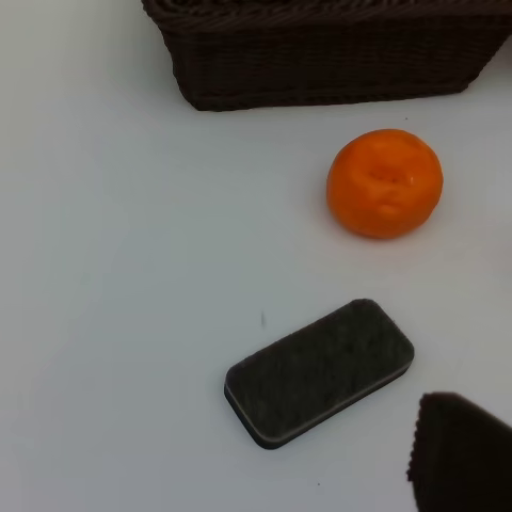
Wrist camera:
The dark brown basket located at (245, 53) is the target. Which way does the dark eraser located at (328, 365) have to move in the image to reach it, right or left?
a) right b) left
b)

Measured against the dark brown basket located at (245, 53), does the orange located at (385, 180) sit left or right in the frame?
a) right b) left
a)

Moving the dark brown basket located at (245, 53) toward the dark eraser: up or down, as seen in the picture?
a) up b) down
b)

